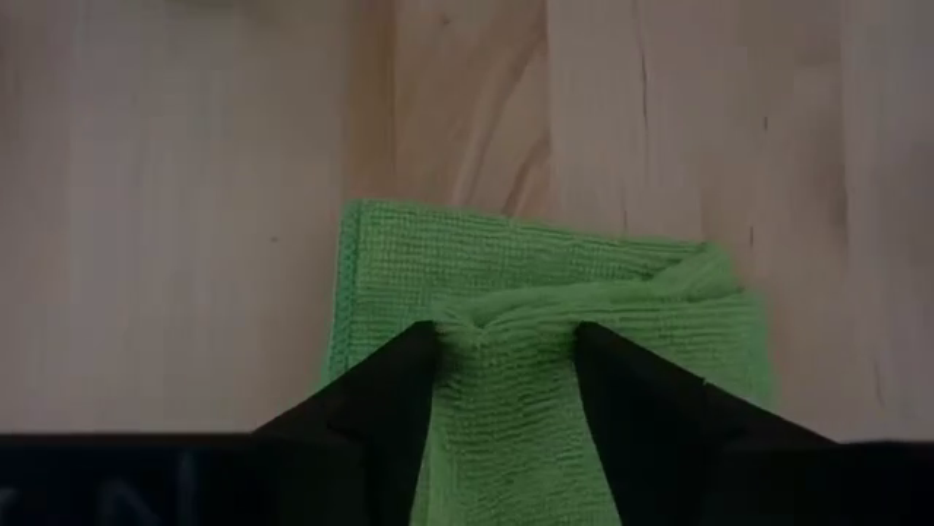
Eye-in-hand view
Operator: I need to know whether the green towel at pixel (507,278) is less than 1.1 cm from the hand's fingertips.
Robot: no
